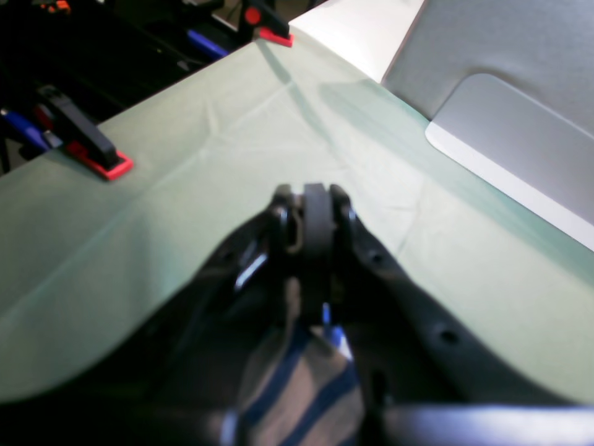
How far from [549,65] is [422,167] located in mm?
195

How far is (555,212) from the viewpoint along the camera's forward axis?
48.4cm

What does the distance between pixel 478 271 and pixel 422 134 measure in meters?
0.226

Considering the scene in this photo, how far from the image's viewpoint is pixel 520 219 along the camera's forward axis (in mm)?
456

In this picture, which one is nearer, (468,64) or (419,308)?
(419,308)

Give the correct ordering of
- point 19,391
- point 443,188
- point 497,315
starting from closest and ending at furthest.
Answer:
point 19,391, point 497,315, point 443,188

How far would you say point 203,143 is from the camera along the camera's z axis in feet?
1.244

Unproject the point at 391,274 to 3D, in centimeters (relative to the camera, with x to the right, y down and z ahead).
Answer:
(2.2, 1.2, 7.7)

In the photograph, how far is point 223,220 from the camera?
1.078 feet

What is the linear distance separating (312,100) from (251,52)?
0.124 metres

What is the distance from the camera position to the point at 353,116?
0.483 m

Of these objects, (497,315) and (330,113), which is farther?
(330,113)

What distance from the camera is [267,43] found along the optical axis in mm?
533

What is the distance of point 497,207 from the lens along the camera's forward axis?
45.7cm

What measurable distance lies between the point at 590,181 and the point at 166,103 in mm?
573

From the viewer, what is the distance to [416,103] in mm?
525

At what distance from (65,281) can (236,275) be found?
243mm

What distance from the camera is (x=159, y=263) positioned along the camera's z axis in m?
0.287

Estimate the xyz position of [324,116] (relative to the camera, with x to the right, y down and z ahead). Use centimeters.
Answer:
(3.9, -14.8, 46.7)

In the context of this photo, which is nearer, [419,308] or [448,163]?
[419,308]

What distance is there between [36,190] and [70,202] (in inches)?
1.17

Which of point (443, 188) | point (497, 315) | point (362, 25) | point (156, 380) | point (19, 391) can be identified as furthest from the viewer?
point (362, 25)

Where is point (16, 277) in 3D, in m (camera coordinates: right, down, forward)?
(-0.209, 0.041, 0.251)
